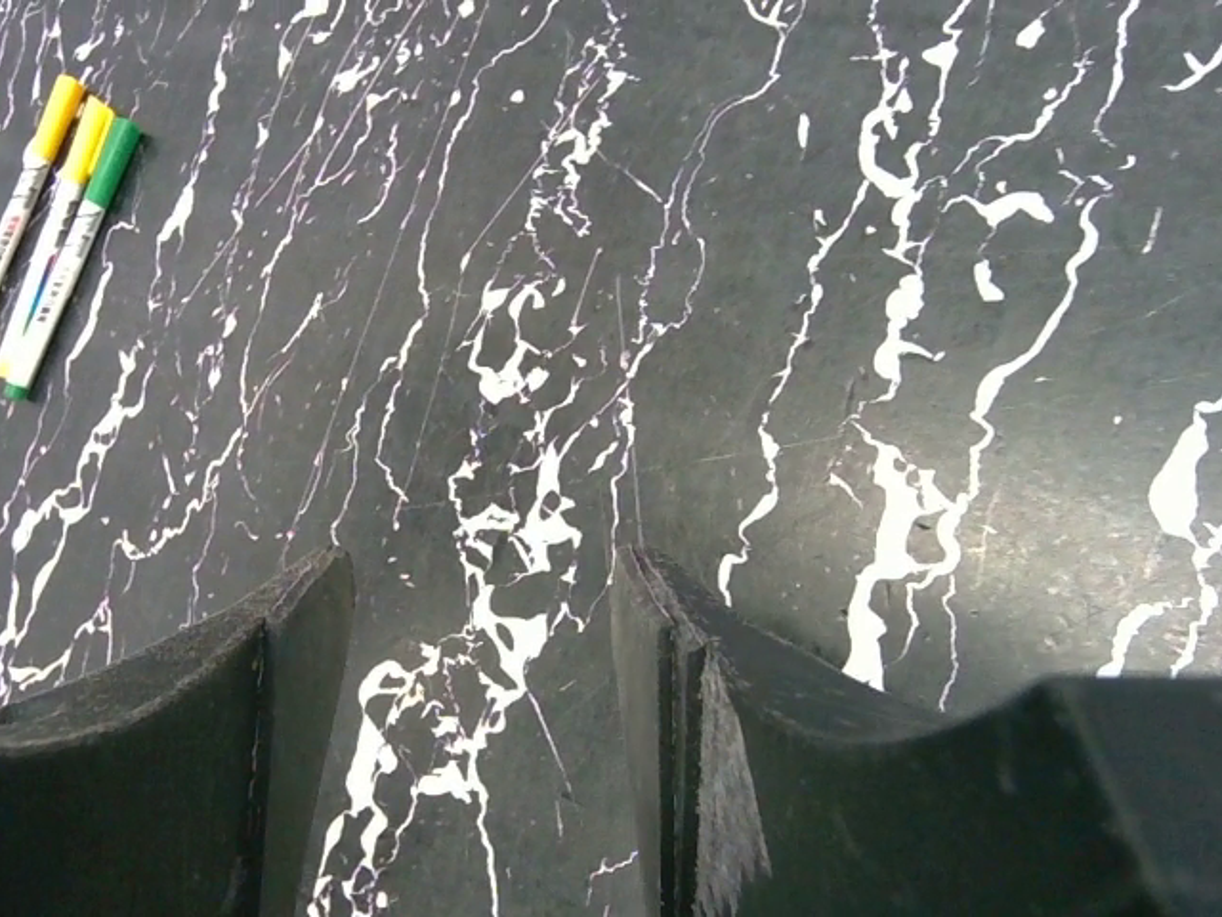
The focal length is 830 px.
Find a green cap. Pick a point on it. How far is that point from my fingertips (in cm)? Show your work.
Where the fingertips would meet: pixel (480, 562), depth ≈ 14.9 cm
Green cap: pixel (123, 134), depth ≈ 37.4 cm
Forward = object depth − fingertip depth = 37.4 − 14.9 = 22.5 cm
Right of the fingertips ≈ -17.5 cm
Down from the fingertips ≈ -16.8 cm
Total distance = √(forward² + right² + down²) = √(22.5² + (-17.5)² + (-16.8)²) = 33.1 cm
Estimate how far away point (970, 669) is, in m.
0.198
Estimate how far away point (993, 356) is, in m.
0.207
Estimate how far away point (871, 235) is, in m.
0.225
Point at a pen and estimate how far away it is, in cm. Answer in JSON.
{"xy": [44, 144], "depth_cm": 40.7}
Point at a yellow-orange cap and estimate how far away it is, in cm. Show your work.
Pixel: (67, 90)
Edge pixels: (38, 156), (74, 80)
Size in the image = √((74 − 38)² + (156 − 80)²) = 84 px
Actual size ≈ 4.1 cm
Distance from the camera = focal length × actual size / size in the image = 830 × 4.1 / 84 = 40.5 cm
